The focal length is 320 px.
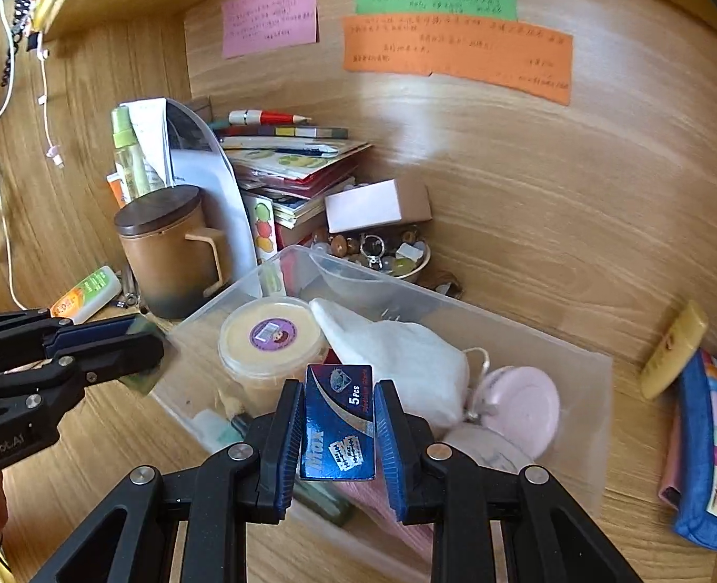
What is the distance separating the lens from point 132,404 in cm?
21.2

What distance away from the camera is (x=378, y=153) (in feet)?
1.006

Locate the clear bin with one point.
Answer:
(577, 382)

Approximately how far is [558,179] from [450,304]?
155mm

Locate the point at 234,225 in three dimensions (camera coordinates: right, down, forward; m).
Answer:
(-0.113, -0.062, 0.282)

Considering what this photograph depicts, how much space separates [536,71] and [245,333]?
29.5 centimetres

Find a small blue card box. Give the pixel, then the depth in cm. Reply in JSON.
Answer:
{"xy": [337, 424], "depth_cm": 11.1}

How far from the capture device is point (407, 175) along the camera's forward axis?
303 millimetres

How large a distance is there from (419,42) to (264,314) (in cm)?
26.2

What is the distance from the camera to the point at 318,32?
251 mm

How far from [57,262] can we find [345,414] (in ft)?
1.366

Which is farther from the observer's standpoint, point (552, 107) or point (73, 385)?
point (552, 107)

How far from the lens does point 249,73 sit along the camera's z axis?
31.5 cm

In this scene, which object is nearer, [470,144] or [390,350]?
[390,350]

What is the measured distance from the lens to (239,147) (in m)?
0.280

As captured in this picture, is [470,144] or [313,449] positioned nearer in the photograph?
[313,449]

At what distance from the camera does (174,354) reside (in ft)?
0.448

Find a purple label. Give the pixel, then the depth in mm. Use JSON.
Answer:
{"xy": [269, 340], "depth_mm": 187}

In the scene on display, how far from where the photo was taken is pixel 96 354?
103 mm

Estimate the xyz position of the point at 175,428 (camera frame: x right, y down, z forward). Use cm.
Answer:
(-13.7, 10.2, 20.2)
